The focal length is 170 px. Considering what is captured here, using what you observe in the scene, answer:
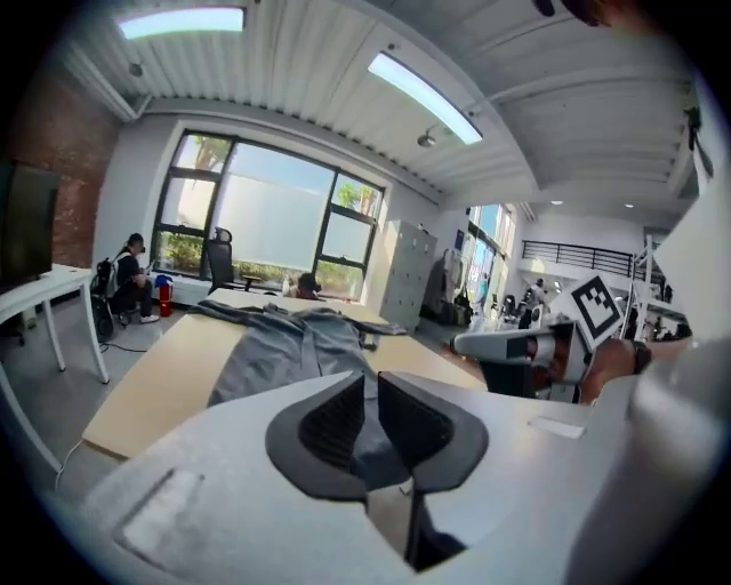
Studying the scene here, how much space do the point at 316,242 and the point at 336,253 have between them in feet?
1.208

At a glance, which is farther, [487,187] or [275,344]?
[487,187]

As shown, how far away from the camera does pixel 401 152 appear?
2.193 metres

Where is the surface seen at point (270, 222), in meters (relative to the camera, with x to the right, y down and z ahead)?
(-1.453, -0.985, 2.272)

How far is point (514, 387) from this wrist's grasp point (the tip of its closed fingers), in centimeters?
17.5

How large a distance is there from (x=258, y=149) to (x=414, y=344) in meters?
3.185

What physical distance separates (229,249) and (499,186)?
153.34 inches

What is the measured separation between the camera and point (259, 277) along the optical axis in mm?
2393

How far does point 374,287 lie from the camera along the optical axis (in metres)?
2.765

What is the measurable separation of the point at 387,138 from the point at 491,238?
4.996 metres

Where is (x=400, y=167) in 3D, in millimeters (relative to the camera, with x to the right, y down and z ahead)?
(552, -2070, 2568)

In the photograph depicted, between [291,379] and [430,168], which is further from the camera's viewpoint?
[430,168]

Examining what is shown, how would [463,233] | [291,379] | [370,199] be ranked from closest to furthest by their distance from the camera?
[291,379]
[370,199]
[463,233]

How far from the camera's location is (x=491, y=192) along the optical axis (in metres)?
2.226

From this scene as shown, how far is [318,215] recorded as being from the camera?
2567 millimetres

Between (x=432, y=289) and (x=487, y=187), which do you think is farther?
(x=432, y=289)

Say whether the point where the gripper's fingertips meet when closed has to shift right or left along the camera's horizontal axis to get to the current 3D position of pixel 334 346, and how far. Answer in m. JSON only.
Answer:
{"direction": "left", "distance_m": 0.118}

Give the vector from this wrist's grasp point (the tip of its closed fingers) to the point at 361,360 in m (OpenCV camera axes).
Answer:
(-0.027, 0.161, 0.378)

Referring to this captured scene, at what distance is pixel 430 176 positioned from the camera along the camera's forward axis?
2.639 meters

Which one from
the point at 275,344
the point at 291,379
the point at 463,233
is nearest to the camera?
the point at 291,379

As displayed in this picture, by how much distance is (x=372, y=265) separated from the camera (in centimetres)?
292.2

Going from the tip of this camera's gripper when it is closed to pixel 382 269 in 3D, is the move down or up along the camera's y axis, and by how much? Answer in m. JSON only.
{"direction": "up", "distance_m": 0.353}

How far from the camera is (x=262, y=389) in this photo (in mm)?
308

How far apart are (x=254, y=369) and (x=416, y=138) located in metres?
2.776

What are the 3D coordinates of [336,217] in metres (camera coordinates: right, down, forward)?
(-0.519, -1.166, 2.694)

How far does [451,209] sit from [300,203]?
2782 mm

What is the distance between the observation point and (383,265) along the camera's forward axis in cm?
264.0
